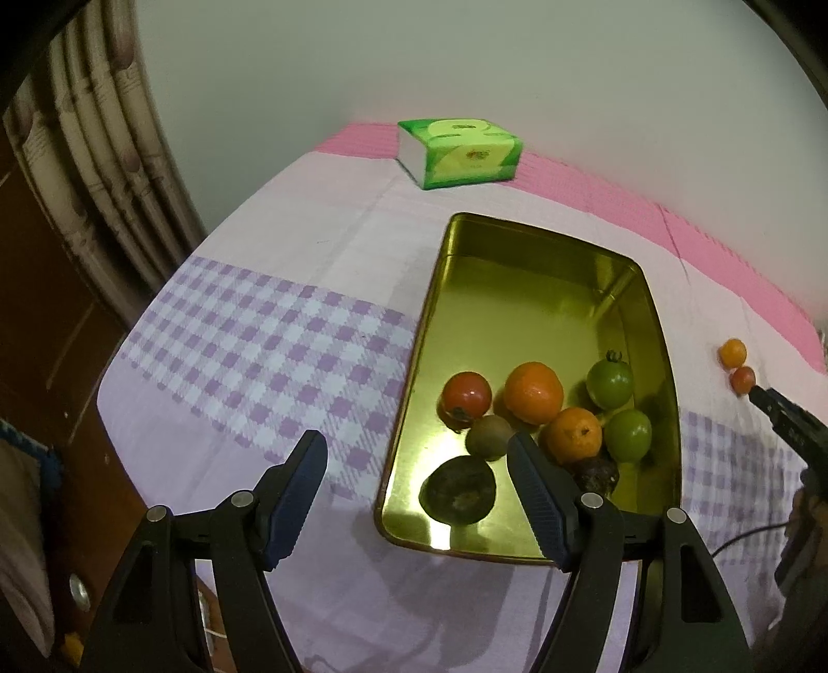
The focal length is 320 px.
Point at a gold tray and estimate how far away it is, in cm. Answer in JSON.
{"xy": [516, 293], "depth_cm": 25.4}
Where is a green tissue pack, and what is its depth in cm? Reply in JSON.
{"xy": [444, 152], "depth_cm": 30.0}
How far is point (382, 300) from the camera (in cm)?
24.6
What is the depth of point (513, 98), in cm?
35.8
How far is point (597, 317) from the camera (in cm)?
24.6
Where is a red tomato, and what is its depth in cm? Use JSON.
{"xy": [467, 393], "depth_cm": 18.0}
